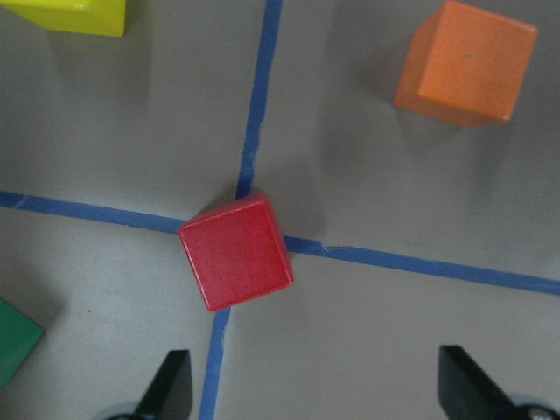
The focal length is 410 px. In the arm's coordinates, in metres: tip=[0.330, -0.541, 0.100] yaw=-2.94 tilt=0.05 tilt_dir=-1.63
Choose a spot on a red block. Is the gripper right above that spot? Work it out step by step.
Red block: at (234, 245)
Going straight down, the gripper lands at: (298, 287)
Gap right in the image ≈ -0.035 m
Gap up in the image ≈ 0.037 m
Image right, in the arm's axes = (cos(yaw), sin(yaw)) = (cos(-2.94), sin(-2.94)) = (-0.980, -0.200)
Image up, in the arm's axes = (-sin(yaw), cos(yaw)) = (0.200, -0.980)
Move = gap right × image right + gap up × image up = -0.035 × (-0.980, -0.200) + 0.037 × (0.200, -0.980) = (0.042, -0.029) m
New position = tip + move = (0.330, -0.541) + (0.042, -0.029) = (0.372, -0.570) m
Distance to move = √(0.042² + (-0.029)²) = 0.051 m
Lined up (within 0.02 m)? 0.051 ≥ 0.02, so no
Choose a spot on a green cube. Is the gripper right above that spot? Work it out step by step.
Green cube: at (20, 332)
Going straight down, the gripper lands at: (298, 287)
Gap right in the image ≈ -0.175 m
Gap up in the image ≈ -0.020 m
Image right, in the arm's axes = (cos(yaw), sin(yaw)) = (cos(-2.94), sin(-2.94)) = (-0.980, -0.200)
Image up, in the arm's axes = (-sin(yaw), cos(yaw)) = (0.200, -0.980)
Move = gap right × image right + gap up × image up = -0.175 × (-0.980, -0.200) + (-0.020) × (0.200, -0.980) = (0.167, 0.055) m
New position = tip + move = (0.330, -0.541) + (0.167, 0.055) = (0.497, -0.486) m
Distance to move = √(0.167² + 0.055²) = 0.176 m
Lined up (within 0.02 m)? 0.176 ≥ 0.02, so no
